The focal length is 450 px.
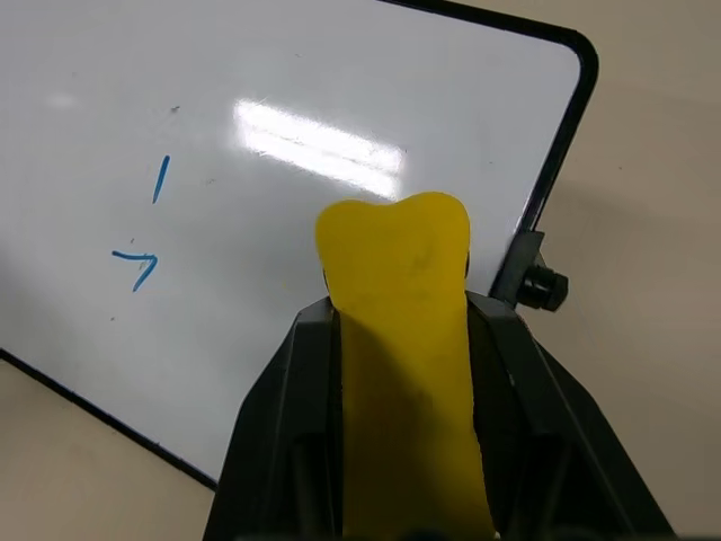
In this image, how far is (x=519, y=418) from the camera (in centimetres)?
6.5

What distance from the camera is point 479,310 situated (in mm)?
85

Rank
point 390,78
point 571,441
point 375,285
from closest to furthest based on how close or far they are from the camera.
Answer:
point 571,441, point 375,285, point 390,78

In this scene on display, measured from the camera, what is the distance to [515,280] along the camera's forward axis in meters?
0.113

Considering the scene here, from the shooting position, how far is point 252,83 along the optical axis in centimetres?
14.1

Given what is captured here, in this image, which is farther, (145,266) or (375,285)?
(145,266)

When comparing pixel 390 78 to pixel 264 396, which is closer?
pixel 264 396

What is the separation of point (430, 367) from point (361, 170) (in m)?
0.067

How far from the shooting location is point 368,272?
91 mm

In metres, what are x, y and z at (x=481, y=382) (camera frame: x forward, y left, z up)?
(0.079, -0.023, -0.020)

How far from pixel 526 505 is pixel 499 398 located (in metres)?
0.016

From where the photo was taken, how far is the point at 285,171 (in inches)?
5.40

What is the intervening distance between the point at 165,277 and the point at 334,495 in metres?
0.110

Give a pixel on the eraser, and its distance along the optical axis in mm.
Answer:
(399, 339), 86 mm

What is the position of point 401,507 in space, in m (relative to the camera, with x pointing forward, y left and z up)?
(0.080, -0.008, -0.043)

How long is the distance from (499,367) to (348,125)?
88mm

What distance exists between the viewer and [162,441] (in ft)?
0.505

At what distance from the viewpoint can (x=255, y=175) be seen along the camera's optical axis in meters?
0.140
